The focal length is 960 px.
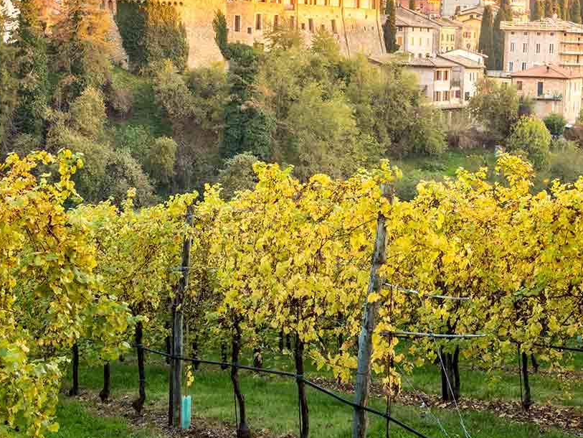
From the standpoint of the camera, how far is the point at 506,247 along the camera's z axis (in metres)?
20.3

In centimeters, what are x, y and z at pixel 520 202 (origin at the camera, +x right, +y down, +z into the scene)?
(513, -38, 2115)

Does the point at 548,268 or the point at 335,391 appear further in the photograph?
the point at 335,391

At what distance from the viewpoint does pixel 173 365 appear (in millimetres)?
21257

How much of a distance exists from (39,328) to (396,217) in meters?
5.74

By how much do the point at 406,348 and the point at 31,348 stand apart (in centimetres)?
1024

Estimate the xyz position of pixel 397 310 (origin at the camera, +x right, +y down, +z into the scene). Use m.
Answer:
(1.94, 1.67, 17.37)

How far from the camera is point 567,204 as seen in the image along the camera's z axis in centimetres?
1799

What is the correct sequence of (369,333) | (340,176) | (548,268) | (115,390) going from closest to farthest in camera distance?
(369,333) → (548,268) → (115,390) → (340,176)

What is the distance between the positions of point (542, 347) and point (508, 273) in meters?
1.93

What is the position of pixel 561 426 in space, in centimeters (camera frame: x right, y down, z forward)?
(587, 452, 2046)

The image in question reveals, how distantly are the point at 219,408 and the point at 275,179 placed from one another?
745cm

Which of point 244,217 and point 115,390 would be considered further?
point 115,390

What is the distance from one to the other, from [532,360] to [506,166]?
26.8ft

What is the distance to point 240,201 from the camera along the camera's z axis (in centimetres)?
2185

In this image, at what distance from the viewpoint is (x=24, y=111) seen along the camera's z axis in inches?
2925

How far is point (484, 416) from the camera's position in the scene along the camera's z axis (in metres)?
21.6

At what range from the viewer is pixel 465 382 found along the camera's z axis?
26.4 meters

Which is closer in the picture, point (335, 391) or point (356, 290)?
point (356, 290)

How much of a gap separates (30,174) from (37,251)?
3.67ft

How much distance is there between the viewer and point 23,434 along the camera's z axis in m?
11.4

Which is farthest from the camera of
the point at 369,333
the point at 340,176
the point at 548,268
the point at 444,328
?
the point at 340,176

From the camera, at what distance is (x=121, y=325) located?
12.7m
